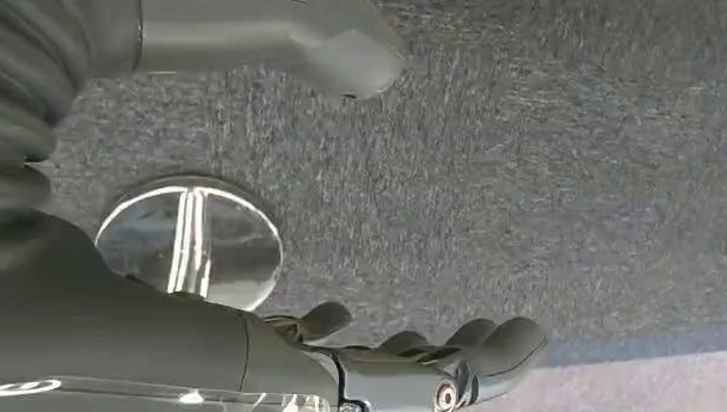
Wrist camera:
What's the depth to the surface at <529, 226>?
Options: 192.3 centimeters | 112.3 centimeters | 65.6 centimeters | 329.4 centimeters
112.3 centimeters
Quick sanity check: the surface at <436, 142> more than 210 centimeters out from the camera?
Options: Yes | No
No
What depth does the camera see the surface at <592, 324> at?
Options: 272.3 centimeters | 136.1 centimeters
136.1 centimeters
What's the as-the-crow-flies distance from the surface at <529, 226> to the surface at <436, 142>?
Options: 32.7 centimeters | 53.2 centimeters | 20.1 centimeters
32.7 centimeters
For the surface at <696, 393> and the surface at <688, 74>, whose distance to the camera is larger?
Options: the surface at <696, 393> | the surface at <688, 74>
the surface at <696, 393>
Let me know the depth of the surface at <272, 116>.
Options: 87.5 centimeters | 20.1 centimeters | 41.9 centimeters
87.5 centimeters
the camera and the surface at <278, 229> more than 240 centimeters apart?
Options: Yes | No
No
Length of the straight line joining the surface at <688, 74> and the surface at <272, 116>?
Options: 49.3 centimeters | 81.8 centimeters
81.8 centimeters
